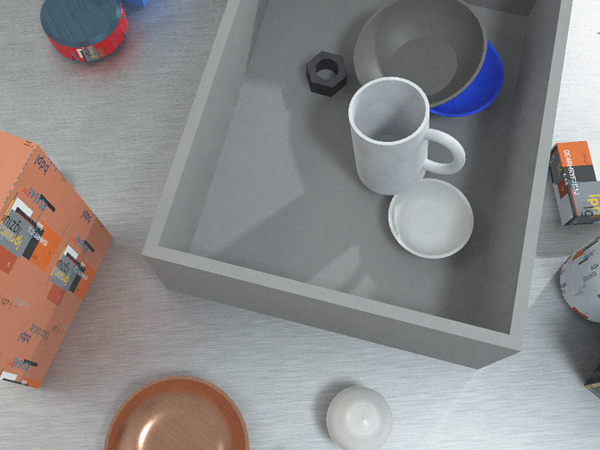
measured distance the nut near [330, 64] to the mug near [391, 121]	10 centimetres
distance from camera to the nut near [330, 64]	71 centimetres
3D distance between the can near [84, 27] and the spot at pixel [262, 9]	19 centimetres
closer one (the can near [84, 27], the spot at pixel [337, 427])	the spot at pixel [337, 427]
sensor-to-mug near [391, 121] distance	65 centimetres
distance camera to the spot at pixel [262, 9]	72 centimetres
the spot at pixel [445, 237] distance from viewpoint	65 centimetres
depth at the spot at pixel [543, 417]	61 centimetres
